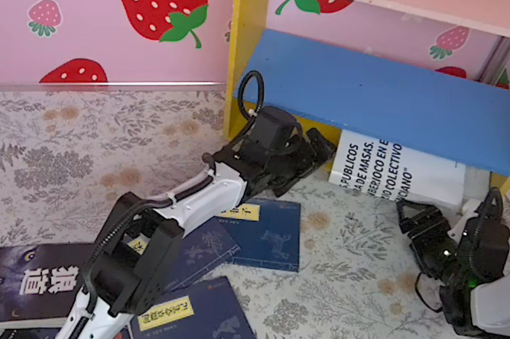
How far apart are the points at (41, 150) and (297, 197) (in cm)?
51.8
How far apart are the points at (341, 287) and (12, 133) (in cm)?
71.5
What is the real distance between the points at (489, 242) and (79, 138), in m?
0.762
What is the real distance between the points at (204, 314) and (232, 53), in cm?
44.1
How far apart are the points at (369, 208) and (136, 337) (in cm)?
49.0
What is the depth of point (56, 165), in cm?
111.2
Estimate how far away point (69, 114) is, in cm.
120.0
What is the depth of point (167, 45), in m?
1.195
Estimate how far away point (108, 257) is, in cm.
68.1
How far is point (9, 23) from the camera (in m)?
1.152
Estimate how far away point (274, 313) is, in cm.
91.5
